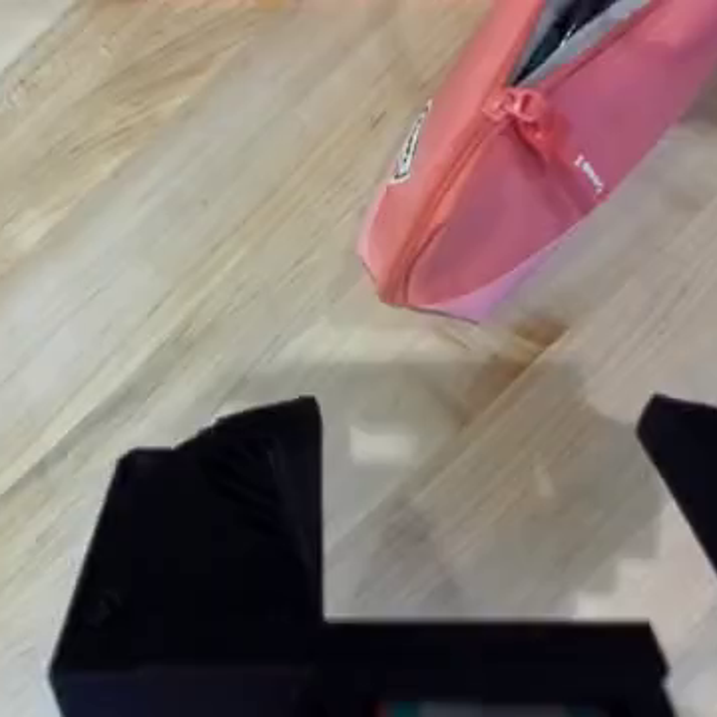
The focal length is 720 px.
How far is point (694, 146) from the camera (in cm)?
36.0
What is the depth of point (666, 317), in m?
0.354
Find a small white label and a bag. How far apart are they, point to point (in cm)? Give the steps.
Small white label: pixel (405, 172), depth ≈ 31.5 cm
Bag: pixel (576, 78), depth ≈ 28.8 cm
Gap in the image plane ≈ 7.1 cm
Depth gap = 31.5 - 28.8 = 2.7 cm
Distance = √(gap in the image plane² + depth gap²) = √(7.1² + 2.7²) = 7.6 cm
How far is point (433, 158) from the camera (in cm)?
29.5
